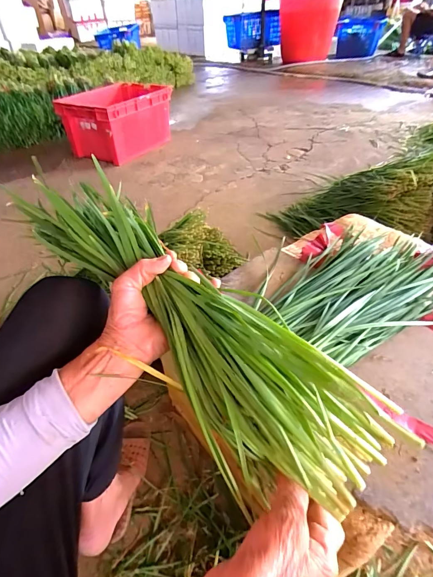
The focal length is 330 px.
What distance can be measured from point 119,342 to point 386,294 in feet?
1.393

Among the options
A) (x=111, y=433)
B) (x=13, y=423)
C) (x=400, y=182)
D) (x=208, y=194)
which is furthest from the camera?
(x=208, y=194)

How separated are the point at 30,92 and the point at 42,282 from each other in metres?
2.472

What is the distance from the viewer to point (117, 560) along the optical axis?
546 millimetres

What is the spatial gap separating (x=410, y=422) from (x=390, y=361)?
0.294 feet

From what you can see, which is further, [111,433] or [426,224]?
[426,224]

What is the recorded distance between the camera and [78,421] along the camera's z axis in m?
0.286

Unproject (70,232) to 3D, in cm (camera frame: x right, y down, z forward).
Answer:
(-16.5, -6.3, 37.2)

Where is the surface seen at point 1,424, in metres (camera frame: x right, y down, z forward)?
(-0.184, 0.116, 0.273)

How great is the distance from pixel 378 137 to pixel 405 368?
220.8 cm

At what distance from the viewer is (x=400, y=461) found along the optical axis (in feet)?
1.244

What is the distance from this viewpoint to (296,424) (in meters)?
0.243

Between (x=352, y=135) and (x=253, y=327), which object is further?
(x=352, y=135)

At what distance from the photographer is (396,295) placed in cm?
53.3

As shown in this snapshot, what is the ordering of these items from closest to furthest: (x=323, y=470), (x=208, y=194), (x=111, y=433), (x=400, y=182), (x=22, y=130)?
(x=323, y=470) < (x=111, y=433) < (x=400, y=182) < (x=208, y=194) < (x=22, y=130)

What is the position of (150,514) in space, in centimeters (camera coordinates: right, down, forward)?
(-12.2, 41.9, 59.7)

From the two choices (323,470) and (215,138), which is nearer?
(323,470)

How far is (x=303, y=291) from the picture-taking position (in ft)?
1.779

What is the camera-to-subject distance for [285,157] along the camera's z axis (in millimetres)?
1918

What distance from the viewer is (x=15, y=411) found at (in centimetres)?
28.1

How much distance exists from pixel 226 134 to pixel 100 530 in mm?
2336

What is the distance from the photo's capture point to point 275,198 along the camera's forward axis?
1.485 meters
